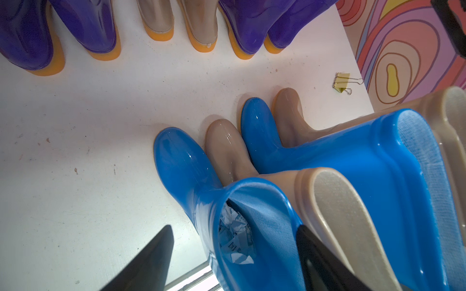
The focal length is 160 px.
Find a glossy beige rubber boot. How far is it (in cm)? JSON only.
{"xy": [156, 12], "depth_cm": 27.8}
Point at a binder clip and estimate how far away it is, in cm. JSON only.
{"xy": [342, 78], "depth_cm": 49.4}
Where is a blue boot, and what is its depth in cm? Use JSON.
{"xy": [376, 152], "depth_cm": 13.7}
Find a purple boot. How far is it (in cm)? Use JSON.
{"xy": [304, 10], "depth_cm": 32.2}
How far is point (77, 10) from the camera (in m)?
0.213
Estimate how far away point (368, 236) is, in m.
0.114
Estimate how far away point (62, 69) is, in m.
0.289
